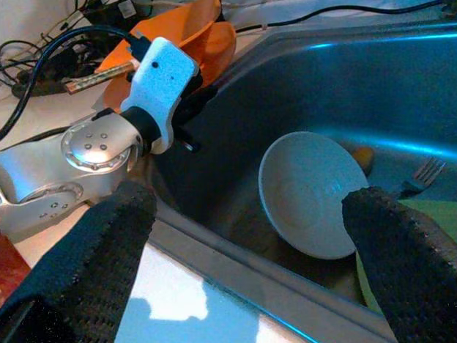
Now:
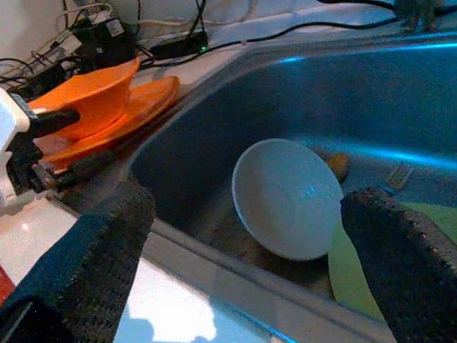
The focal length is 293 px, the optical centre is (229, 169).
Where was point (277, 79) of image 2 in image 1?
[302, 67]
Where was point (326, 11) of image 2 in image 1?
out of view
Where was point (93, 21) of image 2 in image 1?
[105, 2]
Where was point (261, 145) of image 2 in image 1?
[286, 137]
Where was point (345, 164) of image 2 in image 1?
[371, 158]
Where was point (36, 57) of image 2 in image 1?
[47, 40]
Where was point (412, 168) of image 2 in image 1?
[444, 164]
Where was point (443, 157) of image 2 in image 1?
out of view
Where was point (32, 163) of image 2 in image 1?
moved
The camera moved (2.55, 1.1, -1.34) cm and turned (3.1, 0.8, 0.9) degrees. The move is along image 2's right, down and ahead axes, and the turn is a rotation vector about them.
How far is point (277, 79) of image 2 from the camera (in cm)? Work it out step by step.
Same point in image 1: (302, 67)
Lens distortion: small
With the camera's turn undone = (302, 67) rotated by (-3.1, -0.8, -0.9) degrees = (295, 84)
Disparity in x = 295 - 277 = 18 px
Pixels from centre = 295 - 229 = 66 px
Depth = (focal length · move right - pixels from centre · move ahead) / disparity = (293 · 2.55 - 66 · (-1.34)) / 18 = (747.15 - (-88.44)) / 18 = 835.59 / 18 = 46.4 cm
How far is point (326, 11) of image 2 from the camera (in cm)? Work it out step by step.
Same point in image 1: out of view, so can't triangulate
Depth ≈ 46.9 cm
